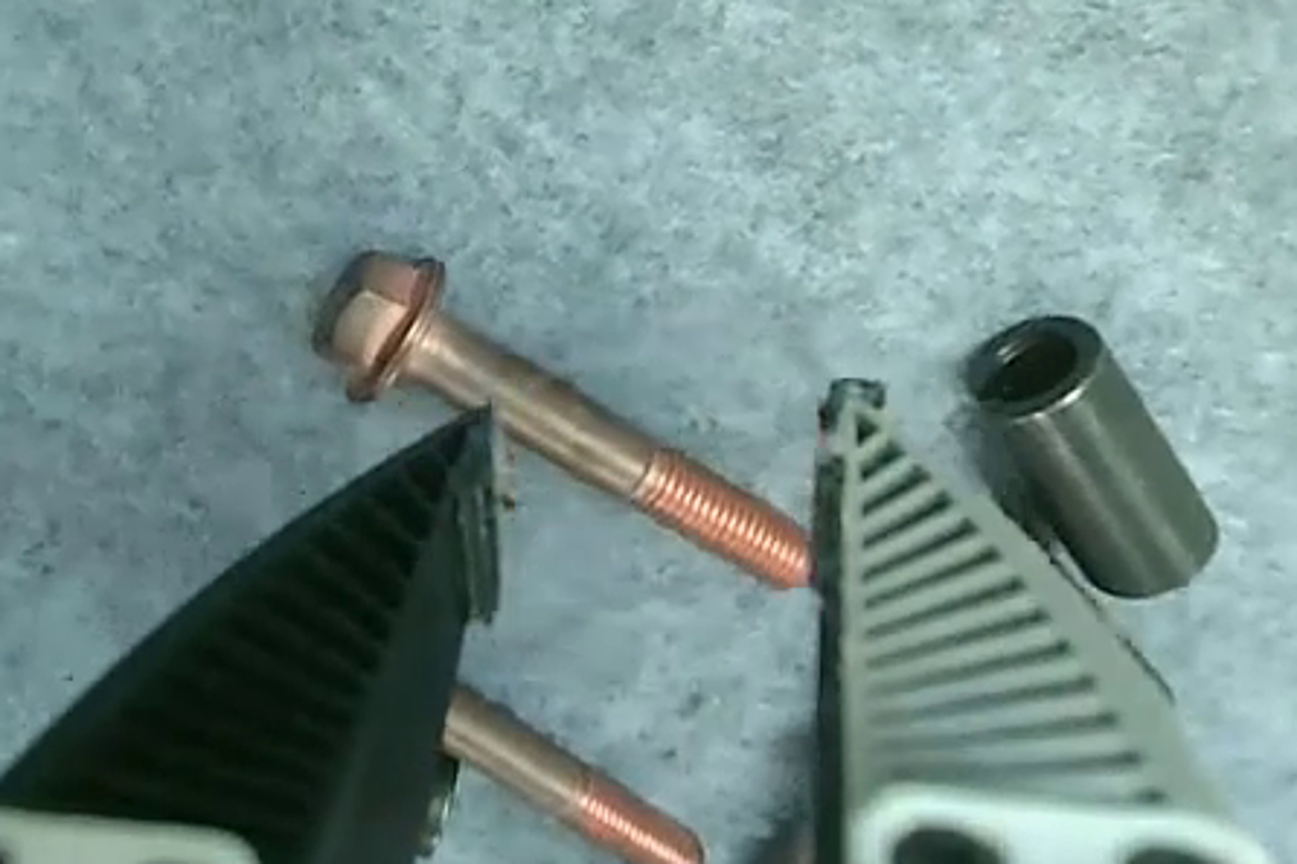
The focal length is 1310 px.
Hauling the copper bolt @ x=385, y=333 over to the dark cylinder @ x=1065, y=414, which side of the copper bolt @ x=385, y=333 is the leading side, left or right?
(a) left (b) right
b

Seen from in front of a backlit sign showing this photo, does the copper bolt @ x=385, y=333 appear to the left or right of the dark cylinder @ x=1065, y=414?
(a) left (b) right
a

